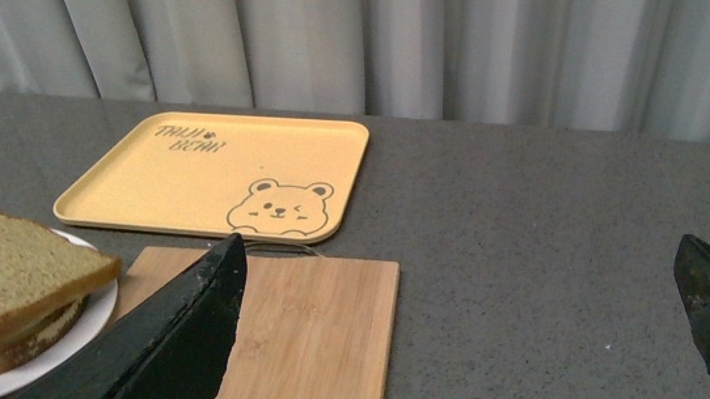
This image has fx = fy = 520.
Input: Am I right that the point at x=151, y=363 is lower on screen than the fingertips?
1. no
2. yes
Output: 2
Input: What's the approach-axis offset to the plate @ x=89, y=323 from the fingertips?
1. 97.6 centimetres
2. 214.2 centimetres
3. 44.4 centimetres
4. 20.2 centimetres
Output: 4
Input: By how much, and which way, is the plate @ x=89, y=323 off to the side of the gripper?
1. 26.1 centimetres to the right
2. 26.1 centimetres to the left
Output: 2
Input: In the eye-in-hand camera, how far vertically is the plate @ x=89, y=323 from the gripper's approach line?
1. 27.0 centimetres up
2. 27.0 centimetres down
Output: 2
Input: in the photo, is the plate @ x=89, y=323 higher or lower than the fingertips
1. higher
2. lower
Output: 2
